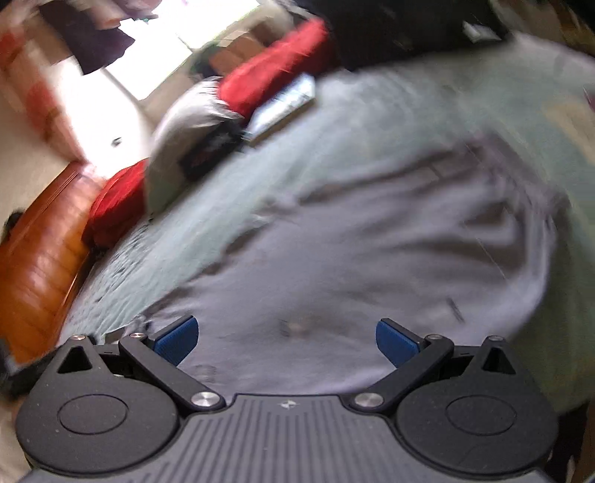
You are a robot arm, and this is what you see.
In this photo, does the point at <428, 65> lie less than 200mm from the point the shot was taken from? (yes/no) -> No.
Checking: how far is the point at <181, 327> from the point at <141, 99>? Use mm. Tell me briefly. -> Just about 3029mm.
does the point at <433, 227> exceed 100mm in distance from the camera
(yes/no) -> Yes.
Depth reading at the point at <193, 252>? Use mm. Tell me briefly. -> Roughly 419mm.
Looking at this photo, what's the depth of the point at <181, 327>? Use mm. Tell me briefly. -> The depth is 118mm.
